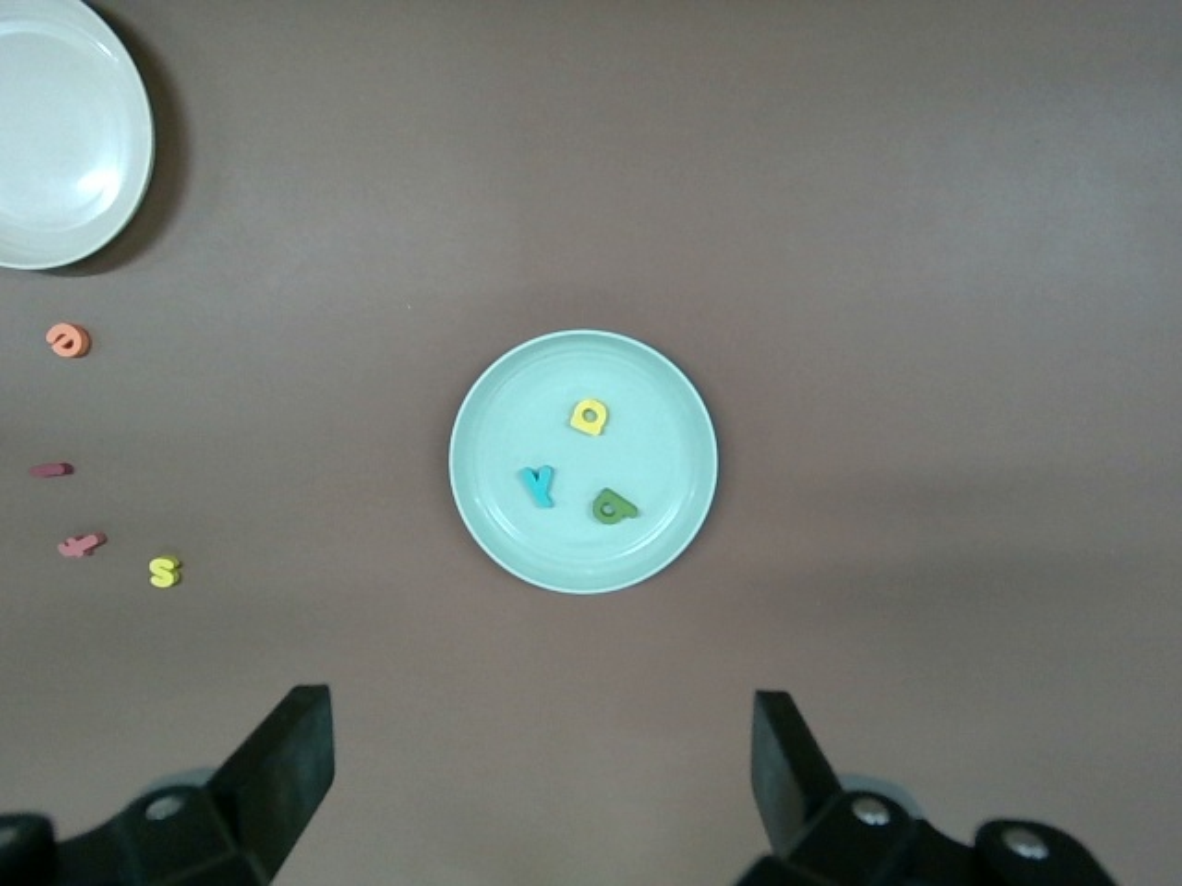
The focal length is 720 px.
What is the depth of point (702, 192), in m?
0.522
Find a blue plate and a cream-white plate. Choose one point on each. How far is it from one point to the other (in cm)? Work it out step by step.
Blue plate: at (567, 536), depth ≈ 56.1 cm
Cream-white plate: at (76, 111), depth ≈ 52.0 cm
Difference in the image plane ≈ 47.9 cm
Depth difference = 56.1 − 52.0 = 4.1 cm
Straight-line distance = √(difference in the image plane² + depth difference²) = √(47.9² + 4.1²) = 48.1 cm
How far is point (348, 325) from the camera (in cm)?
54.5
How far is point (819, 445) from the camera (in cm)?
54.8
